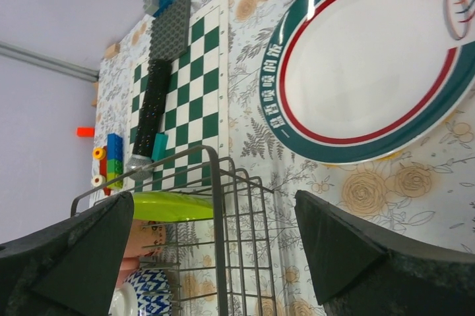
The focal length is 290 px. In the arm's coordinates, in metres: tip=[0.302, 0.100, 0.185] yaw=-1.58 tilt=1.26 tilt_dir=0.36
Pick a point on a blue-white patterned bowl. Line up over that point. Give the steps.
Blue-white patterned bowl: at (147, 280)
Going straight down, the gripper lands at: (358, 207)
Error right in the picture ~ -0.295 m
Error up in the picture ~ -0.095 m
Picture right, in the arm's axes = (cos(yaw), sin(yaw)) = (cos(-1.58), sin(-1.58)) = (-0.009, -1.000)
Picture up, in the arm's axes = (-sin(yaw), cos(yaw)) = (1.000, -0.009)
Move = error right * picture right + error up * picture up = -0.295 * (-0.009, -1.000) + (-0.095) * (1.000, -0.009) = (-0.092, 0.296) m
New position = tip + move = (0.302, 0.100) + (-0.092, 0.296) = (0.210, 0.396) m
Distance to move = sqrt((-0.092)**2 + 0.296**2) = 0.310 m
Lined up before moving (within 0.02 m)? 0.310 >= 0.02, so no
